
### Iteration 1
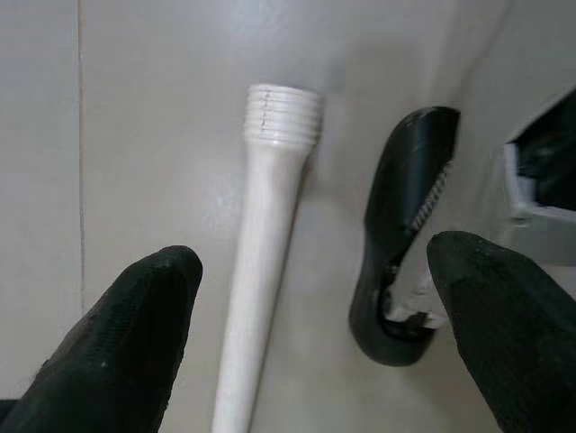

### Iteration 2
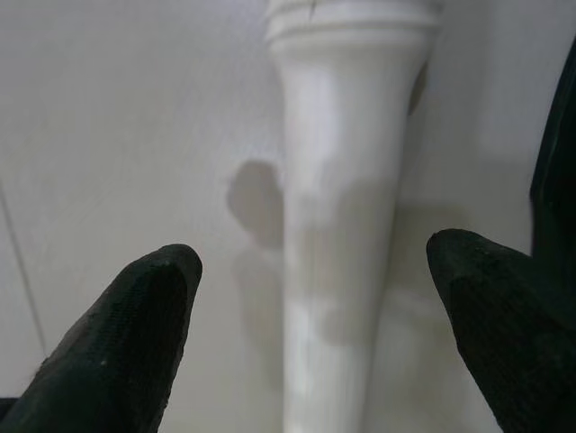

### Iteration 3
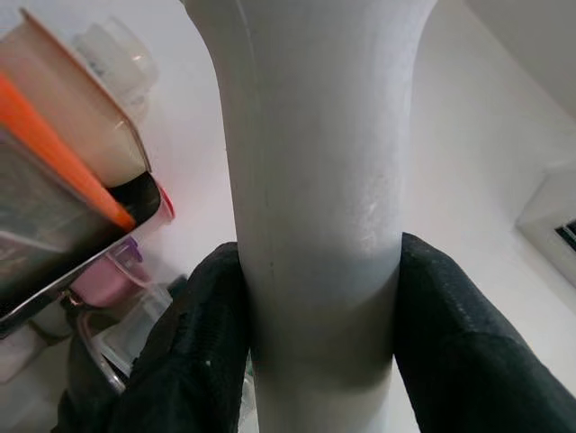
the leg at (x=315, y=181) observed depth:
6.6 cm
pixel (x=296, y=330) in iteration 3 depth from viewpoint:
7.7 cm
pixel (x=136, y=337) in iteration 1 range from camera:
6.6 cm
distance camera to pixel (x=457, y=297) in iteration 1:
8.3 cm
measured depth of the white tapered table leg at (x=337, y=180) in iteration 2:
10.6 cm
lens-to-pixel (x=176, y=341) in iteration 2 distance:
7.7 cm
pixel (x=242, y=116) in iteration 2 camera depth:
13.3 cm
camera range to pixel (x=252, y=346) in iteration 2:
16.8 cm
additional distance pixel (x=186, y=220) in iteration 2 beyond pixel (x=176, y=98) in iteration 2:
2.0 cm
